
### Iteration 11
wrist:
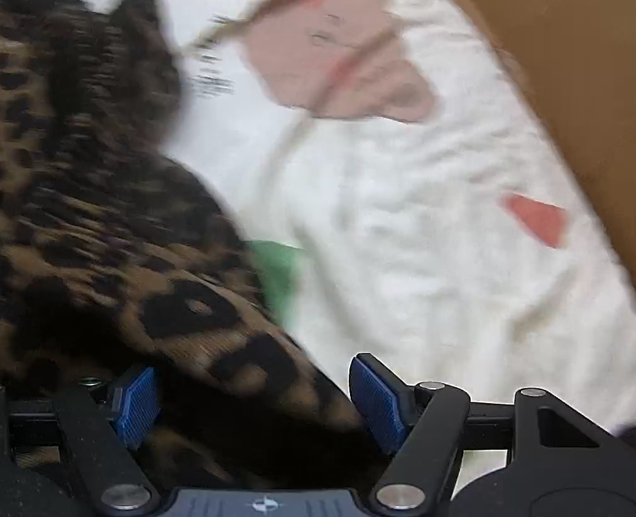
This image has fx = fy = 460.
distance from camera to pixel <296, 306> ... 28.1 centimetres

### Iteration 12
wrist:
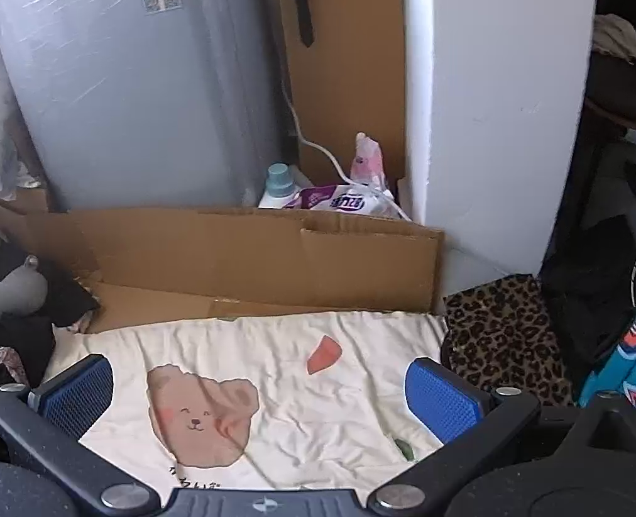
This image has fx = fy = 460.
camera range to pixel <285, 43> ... 94.8 centimetres
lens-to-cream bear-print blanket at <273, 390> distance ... 80.3 centimetres
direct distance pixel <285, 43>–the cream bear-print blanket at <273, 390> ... 71.4 centimetres
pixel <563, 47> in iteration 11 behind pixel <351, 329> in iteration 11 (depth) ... 18.0 centimetres
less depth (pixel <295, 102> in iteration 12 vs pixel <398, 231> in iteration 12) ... pixel <398, 231> in iteration 12
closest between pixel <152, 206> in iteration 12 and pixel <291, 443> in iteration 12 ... pixel <291, 443> in iteration 12
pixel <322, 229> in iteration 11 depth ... 30.6 centimetres
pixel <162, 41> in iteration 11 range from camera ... 29.8 centimetres
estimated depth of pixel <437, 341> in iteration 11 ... 30.7 centimetres
